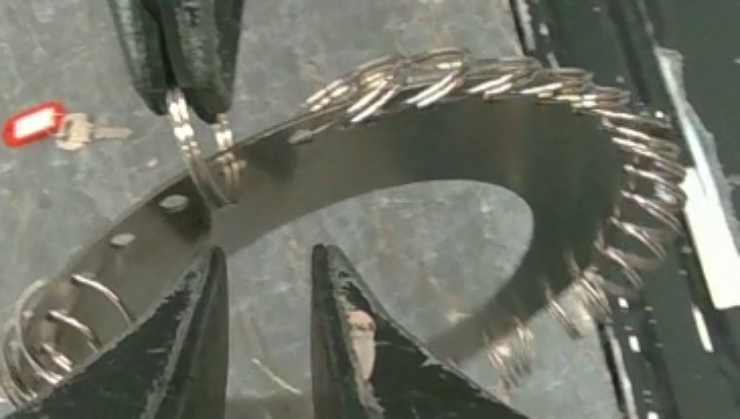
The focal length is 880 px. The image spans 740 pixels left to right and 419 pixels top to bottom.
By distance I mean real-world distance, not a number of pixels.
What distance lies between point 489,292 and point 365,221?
0.076 m

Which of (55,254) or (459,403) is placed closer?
(459,403)

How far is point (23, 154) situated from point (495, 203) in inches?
11.95

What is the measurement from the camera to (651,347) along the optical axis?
0.415 metres

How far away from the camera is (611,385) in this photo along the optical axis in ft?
1.363

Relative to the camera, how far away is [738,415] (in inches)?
15.56

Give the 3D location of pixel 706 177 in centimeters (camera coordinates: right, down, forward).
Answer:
(15.8, -1.6, 43.3)

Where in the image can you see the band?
(459, 138)

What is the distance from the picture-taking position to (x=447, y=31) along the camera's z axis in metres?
0.500

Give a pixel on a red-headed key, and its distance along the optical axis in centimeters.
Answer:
(37,126), 55.0 centimeters

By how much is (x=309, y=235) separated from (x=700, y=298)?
19.4cm

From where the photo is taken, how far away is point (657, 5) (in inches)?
18.46

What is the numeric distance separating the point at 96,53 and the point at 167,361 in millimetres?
508

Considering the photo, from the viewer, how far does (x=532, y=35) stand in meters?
0.484

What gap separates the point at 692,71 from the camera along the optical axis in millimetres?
452

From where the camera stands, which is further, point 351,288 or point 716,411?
point 716,411

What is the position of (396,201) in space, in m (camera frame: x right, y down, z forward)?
(0.013, -0.005, 0.472)

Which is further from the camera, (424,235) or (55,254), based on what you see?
(55,254)

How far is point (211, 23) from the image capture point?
0.381ft
